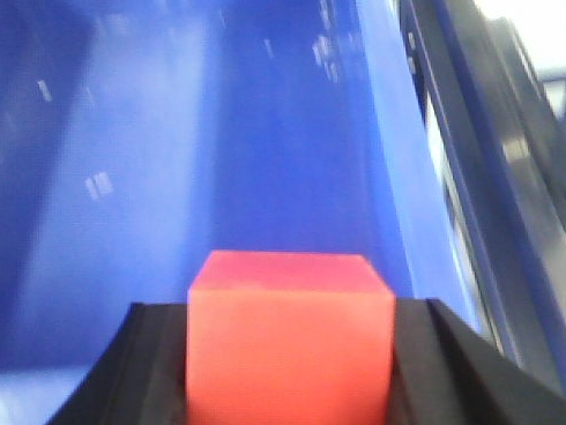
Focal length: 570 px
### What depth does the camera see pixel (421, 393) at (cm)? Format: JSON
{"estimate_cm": 8.6}

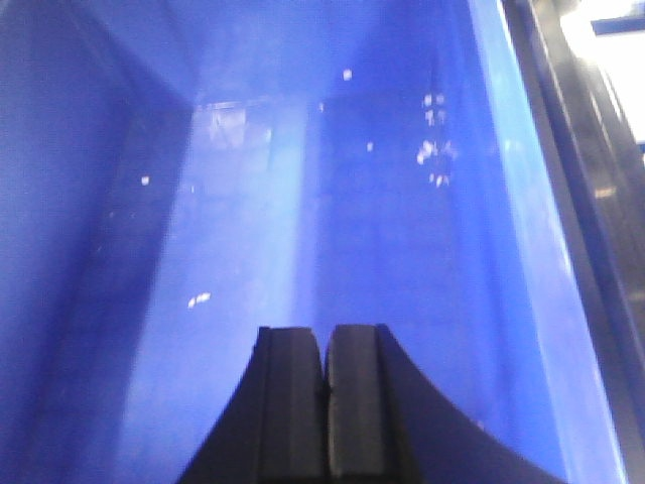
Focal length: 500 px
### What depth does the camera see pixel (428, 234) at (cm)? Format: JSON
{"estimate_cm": 40.2}

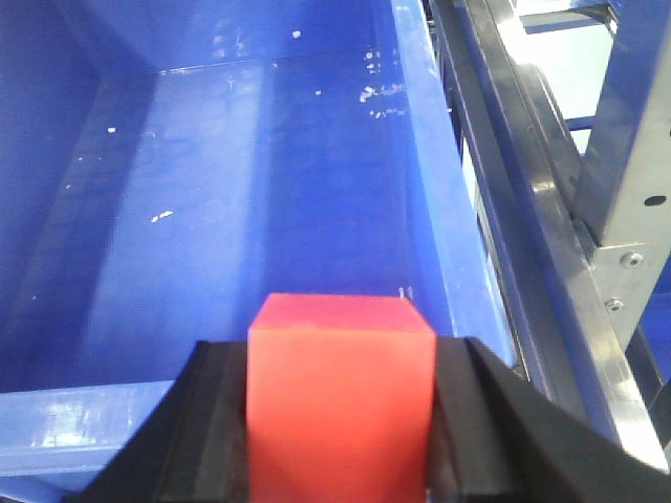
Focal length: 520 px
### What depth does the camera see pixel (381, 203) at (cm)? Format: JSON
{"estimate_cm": 43.4}

